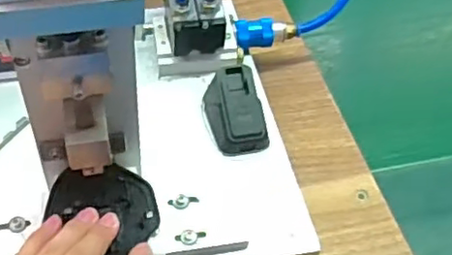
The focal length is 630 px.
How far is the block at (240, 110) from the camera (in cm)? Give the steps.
Endpoints: (224, 68), (245, 154)
Physical size ≈ 7.0 cm
Apparent size = √((245 - 224)² + (154 - 68)²) = 89 px
Depth = focal length × physical size / apparent size = 630 × 7.0 / 89 = 49.6 cm
